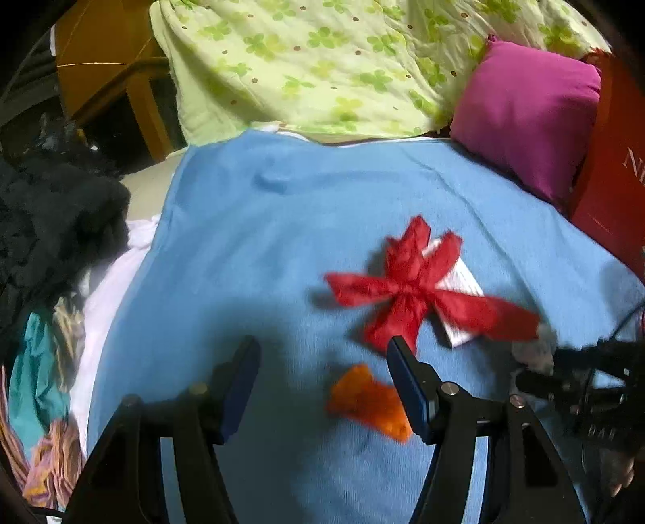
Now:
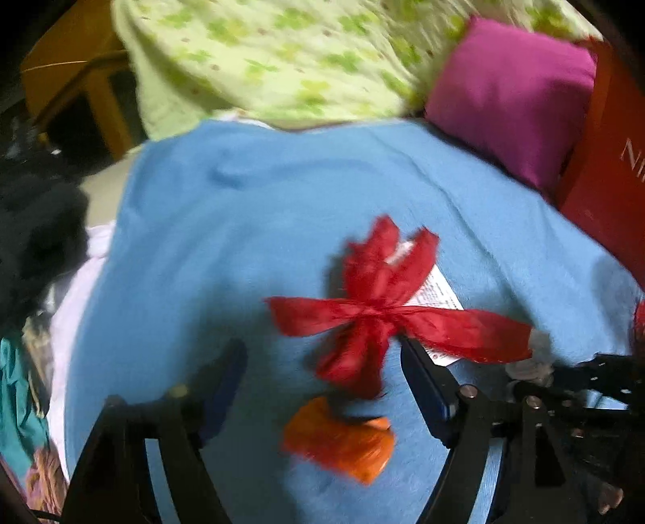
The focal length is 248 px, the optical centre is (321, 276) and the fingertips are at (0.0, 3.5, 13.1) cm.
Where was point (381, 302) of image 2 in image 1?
[417, 283]
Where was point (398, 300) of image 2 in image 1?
[430, 282]
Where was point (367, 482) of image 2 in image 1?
[402, 440]
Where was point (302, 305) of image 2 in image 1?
[354, 280]
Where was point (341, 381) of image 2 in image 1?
[383, 348]
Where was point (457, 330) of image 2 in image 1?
[477, 311]
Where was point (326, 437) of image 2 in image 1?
[367, 398]
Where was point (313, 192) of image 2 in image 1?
[352, 198]
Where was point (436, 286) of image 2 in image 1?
[461, 275]
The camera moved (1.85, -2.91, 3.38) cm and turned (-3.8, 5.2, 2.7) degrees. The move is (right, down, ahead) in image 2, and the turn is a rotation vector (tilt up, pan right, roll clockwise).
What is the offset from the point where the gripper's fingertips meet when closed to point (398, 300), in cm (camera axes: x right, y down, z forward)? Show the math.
In image 1: (430, 282)
Lens distortion: small
Without the rotation = (430, 282) rotated by (3.8, -5.2, -2.7) degrees = (404, 261)
Shift in y = 261 − 300 = -39 px
Pixels from centre = 261 − 276 = -15 px
Depth = (focal length × move down − pixels from centre × move ahead) ÷ shift = (248 × (-2.91) − (-15) × 3.38) ÷ (-39) = (-721.68 − (-50.7)) ÷ (-39) = -670.98 ÷ (-39) = 17.2 cm
Right of the camera ≈ 5.5 cm
Down from the camera ≈ 1.7 cm
Offset = (right, down, depth) − fingertips = (5.5, 1.7, 17.2) − (0.0, 3.5, 13.1) = (5.5, -1.8, 4.1) cm
Is that point where the fingertips would close? no
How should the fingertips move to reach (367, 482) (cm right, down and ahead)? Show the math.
In image 1: (402, 440)
Lens distortion: too large to triangulate
Estimated depth ≈ 11.4 cm
Right of the camera ≈ 2.8 cm
Down from the camera ≈ 12.9 cm
Offset = (right, down, depth) − fingertips = (2.8, 12.9, 11.4) − (0.0, 3.5, 13.1) = (2.8, 9.4, -1.7) cm
Is that point where the fingertips would close? no
